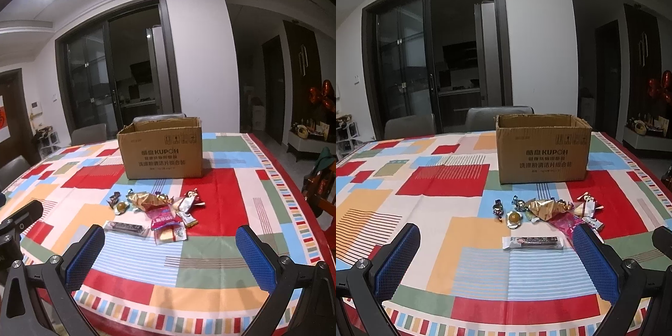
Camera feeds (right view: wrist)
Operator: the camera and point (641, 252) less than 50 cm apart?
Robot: yep
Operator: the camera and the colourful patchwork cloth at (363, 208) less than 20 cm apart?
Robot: nope
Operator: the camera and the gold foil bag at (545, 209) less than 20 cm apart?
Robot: nope
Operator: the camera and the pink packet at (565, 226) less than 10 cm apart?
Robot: nope
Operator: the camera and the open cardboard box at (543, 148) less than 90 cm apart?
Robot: yep
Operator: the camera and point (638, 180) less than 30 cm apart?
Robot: nope
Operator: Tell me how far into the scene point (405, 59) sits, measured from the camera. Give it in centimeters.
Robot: 146.6 cm
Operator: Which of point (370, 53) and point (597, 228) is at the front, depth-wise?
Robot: point (597, 228)
